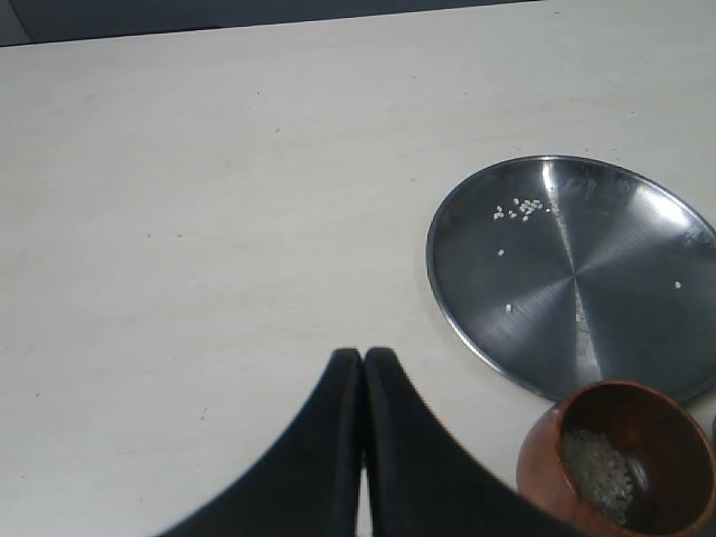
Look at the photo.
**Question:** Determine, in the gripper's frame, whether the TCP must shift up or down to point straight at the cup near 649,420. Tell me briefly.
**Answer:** It's down.

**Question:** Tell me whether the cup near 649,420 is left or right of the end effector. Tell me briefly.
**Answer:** Right, judging by the image.

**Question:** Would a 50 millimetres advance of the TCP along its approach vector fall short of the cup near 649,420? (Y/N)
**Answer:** Y

